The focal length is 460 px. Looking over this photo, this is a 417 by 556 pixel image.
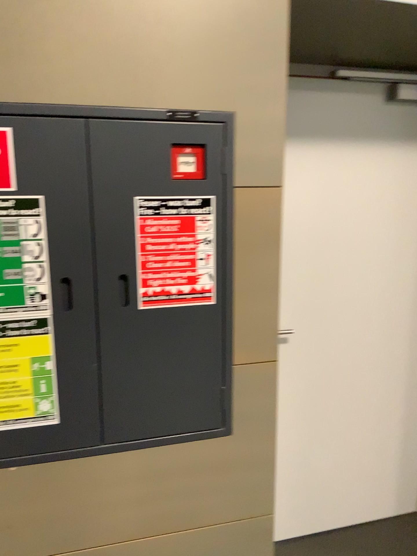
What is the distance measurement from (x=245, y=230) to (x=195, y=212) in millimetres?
150

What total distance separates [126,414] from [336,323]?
1.06 metres

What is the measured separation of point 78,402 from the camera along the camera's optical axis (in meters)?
1.24

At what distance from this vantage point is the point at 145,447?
51.6 inches

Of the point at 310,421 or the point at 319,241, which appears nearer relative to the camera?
the point at 319,241

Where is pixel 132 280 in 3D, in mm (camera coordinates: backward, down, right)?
(-1204, 22, -196)

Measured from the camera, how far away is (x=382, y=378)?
210 centimetres

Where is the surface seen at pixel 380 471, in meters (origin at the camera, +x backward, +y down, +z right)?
(-2.17, 0.94, 0.81)

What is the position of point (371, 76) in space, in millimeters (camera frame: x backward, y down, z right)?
(-1792, -760, 635)

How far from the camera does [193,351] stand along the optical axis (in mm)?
1289

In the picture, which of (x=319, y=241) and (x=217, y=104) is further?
(x=319, y=241)

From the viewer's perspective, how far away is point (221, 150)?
1.20 meters

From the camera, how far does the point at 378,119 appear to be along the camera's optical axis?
73.4 inches

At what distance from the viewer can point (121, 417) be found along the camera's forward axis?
127 centimetres

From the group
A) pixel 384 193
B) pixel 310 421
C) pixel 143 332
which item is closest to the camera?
pixel 143 332

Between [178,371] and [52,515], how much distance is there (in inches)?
20.6

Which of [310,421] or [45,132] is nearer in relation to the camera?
[45,132]

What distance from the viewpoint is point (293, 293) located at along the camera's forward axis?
6.22 feet

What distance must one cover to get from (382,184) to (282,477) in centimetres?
133

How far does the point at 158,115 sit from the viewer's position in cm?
114

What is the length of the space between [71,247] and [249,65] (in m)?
0.65

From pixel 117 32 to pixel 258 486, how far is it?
133 cm

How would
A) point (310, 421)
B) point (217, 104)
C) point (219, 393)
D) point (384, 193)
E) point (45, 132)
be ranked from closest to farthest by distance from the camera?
point (45, 132) < point (217, 104) < point (219, 393) < point (384, 193) < point (310, 421)
